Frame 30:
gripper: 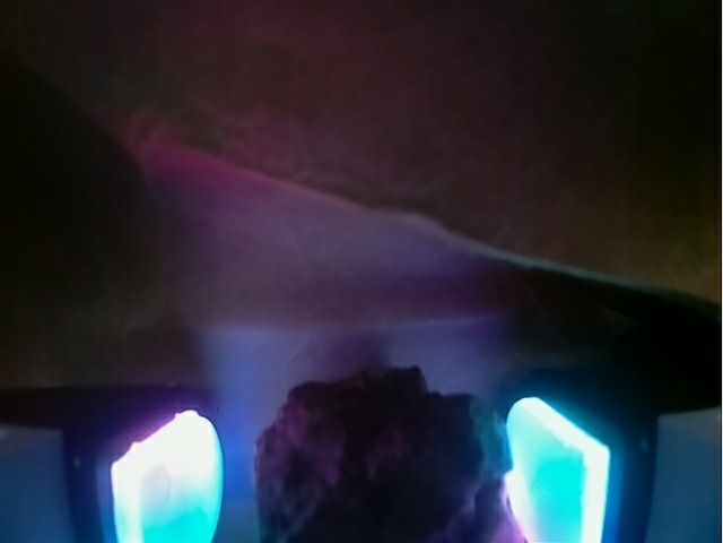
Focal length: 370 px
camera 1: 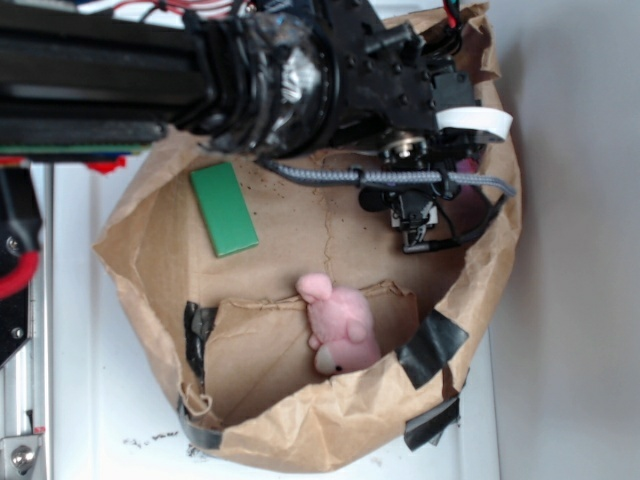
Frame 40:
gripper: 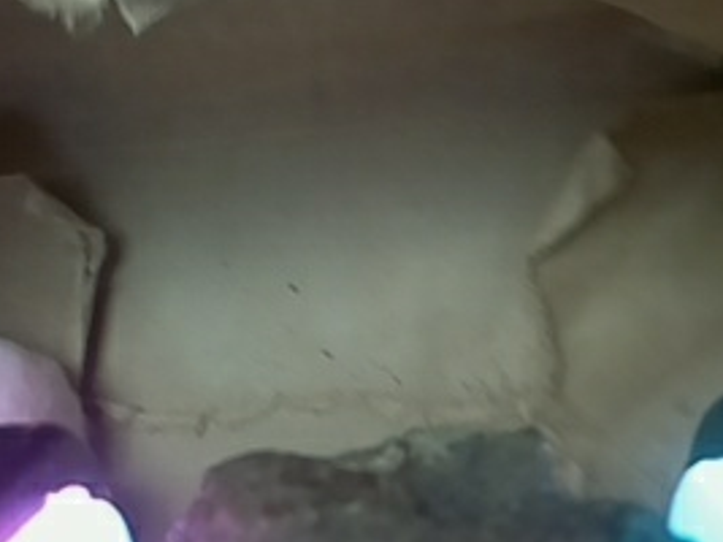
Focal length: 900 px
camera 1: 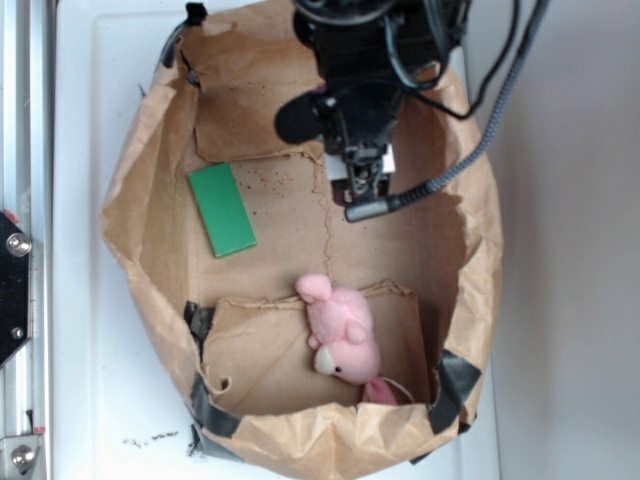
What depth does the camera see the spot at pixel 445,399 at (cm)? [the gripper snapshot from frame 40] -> The spot at pixel 445,399 sits 20.2 centimeters from the camera.
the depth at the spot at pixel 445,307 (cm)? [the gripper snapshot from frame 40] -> The picture puts the spot at pixel 445,307 at a depth of 20.3 centimeters.
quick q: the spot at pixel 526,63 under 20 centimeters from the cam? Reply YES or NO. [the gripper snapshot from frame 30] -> YES.
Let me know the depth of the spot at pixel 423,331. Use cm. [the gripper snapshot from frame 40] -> As far as I can tell, the spot at pixel 423,331 is 20.3 centimeters from the camera.
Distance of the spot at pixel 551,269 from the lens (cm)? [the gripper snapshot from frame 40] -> As far as I can tell, the spot at pixel 551,269 is 20.0 centimeters from the camera.
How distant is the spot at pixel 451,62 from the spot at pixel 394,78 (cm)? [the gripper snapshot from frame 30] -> The Euclidean distance from the spot at pixel 394,78 to the spot at pixel 451,62 measures 1.5 centimeters.
